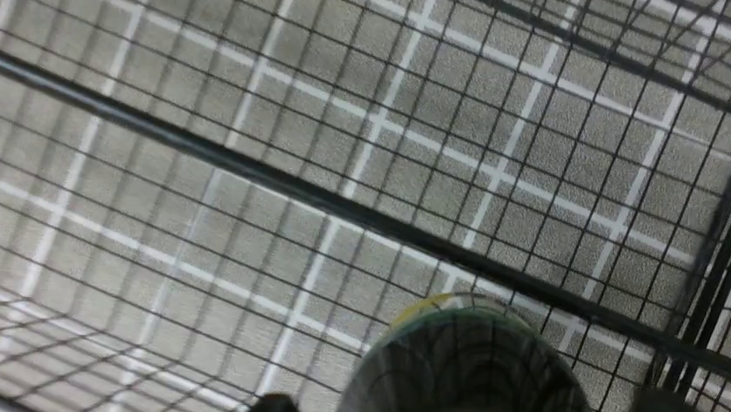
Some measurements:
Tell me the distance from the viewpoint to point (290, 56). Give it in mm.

About 290 millimeters from the camera.

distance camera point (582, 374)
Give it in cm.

Maybe 28.1 centimeters.

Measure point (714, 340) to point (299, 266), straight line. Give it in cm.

Looks like 15.4 centimeters.

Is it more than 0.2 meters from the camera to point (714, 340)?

yep

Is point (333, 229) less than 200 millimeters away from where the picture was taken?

nope

